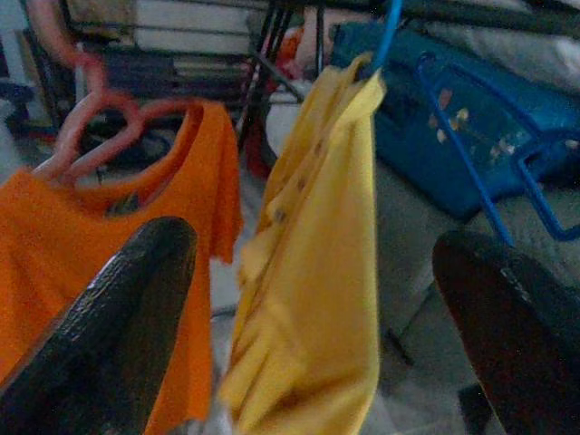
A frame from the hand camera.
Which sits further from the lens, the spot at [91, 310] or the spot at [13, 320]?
the spot at [13, 320]

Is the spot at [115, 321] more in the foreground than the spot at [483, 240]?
yes

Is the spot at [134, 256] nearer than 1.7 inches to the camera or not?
no

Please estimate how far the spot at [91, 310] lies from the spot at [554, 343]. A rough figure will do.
approximately 3 inches

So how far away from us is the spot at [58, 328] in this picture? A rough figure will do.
approximately 2 inches

